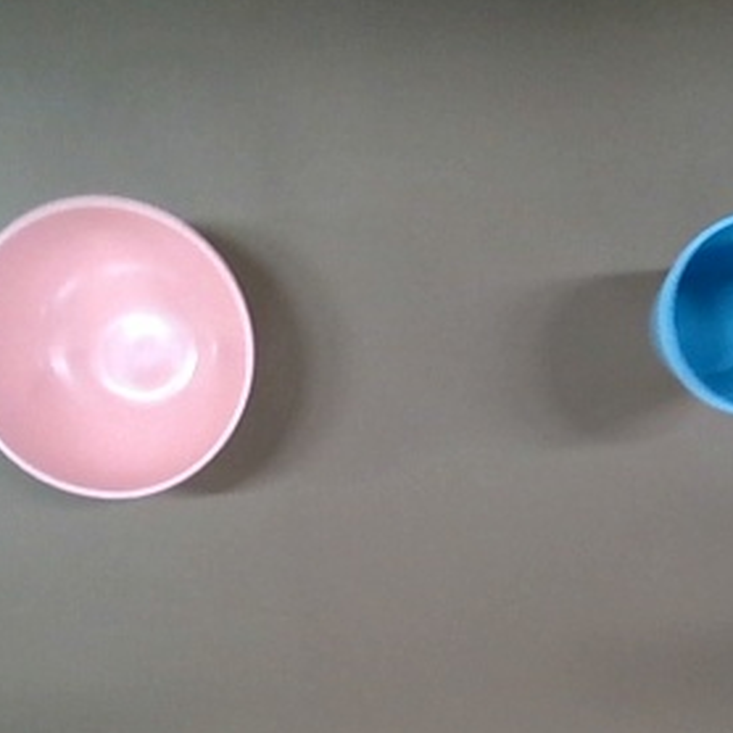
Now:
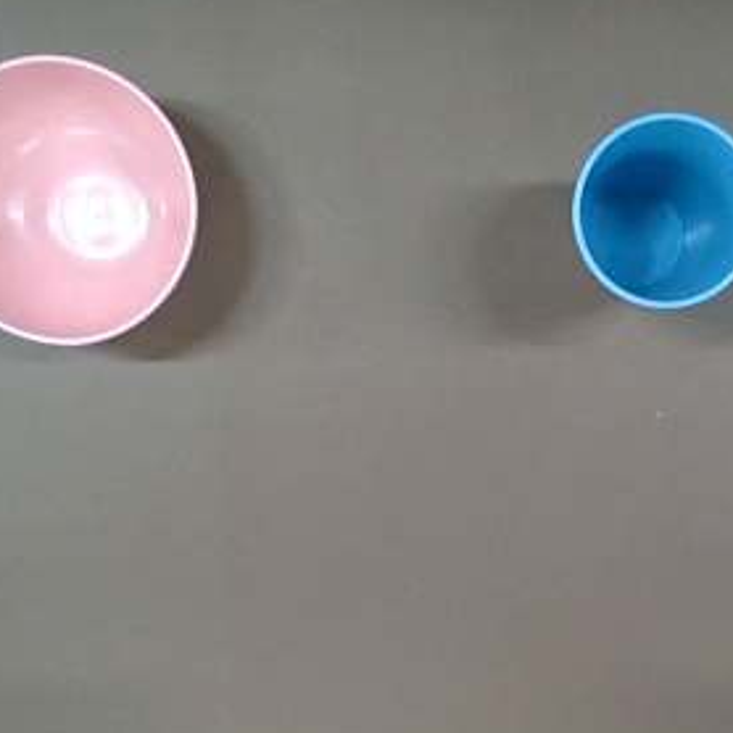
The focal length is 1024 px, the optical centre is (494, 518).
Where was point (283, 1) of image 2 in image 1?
[319, 110]
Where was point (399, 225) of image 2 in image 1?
[459, 332]
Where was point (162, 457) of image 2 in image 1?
[230, 594]
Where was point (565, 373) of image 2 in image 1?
[646, 469]
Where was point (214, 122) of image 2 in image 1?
[256, 240]
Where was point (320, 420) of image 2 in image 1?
[392, 541]
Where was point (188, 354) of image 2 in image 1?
[248, 484]
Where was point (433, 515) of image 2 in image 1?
[519, 628]
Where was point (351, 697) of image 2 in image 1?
out of view
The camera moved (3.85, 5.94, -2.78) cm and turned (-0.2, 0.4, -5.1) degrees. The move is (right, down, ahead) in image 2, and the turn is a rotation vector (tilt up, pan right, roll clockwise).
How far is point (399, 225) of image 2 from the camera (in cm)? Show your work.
In image 1: (459, 332)
Lens distortion: small
With the camera's turn undone = (459, 332) rotated by (0.2, -0.4, 5.1) degrees = (469, 326)
Shift in y = 326 - 225 = 101 px
Pixels from centre = 326 - 518 = -192 px
Depth = (focal length * move down - pixels from centre * move ahead) / shift = (1024 * 5.94 - (-192) * (-2.78)) / 101 = (6082.56 - 533.76) / 101 = 5548.8 / 101 = 54.9 cm
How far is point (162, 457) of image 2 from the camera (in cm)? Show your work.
In image 1: (230, 594)
Lens distortion: small
With the camera's turn undone = (230, 594) rotated by (0.2, -0.4, 5.1) degrees = (217, 566)
Shift in y = 566 - 457 = 109 px
Pixels from centre = 566 - 518 = 48 px
Depth = (focal length * move down - pixels from centre * move ahead) / shift = (1024 * 5.94 - 48 * (-2.78)) / 109 = (6082.56 - (-133.44)) / 109 = 6216 / 109 = 57.0 cm
